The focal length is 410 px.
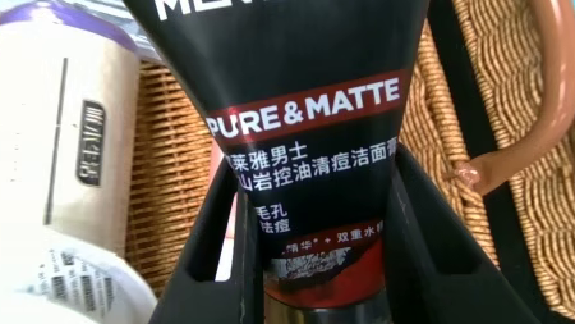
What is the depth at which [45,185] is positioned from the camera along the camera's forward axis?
6.20 inches

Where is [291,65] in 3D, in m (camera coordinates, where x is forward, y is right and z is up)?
(0.080, 0.001, 0.018)

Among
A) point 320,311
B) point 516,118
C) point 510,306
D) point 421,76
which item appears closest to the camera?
point 510,306

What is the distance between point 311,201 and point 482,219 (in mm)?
116

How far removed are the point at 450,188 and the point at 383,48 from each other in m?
0.128

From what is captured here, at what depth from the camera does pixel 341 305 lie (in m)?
0.114

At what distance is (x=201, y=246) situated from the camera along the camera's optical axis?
8.8 centimetres

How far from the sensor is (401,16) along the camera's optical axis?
7.9 cm

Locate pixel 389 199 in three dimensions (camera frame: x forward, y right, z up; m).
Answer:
(0.104, 0.025, -0.009)

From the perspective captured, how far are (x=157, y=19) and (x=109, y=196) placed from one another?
122mm

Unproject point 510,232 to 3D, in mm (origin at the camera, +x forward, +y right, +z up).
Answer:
(257, 138, -44)

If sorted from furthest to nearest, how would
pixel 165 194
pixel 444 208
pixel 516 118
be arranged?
pixel 516 118 → pixel 165 194 → pixel 444 208

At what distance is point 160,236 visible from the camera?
220 mm

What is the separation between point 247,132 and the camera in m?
0.088

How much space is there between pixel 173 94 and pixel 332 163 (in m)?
0.166

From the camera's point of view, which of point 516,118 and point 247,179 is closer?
point 247,179

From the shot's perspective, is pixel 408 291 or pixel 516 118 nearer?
pixel 408 291

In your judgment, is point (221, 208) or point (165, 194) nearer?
point (221, 208)

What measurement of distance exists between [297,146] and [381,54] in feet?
0.085

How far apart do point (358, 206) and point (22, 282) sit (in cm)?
11.4

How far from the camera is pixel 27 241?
0.474 ft

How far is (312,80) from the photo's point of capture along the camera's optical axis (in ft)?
0.270

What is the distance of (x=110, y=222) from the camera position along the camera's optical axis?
6.91 inches
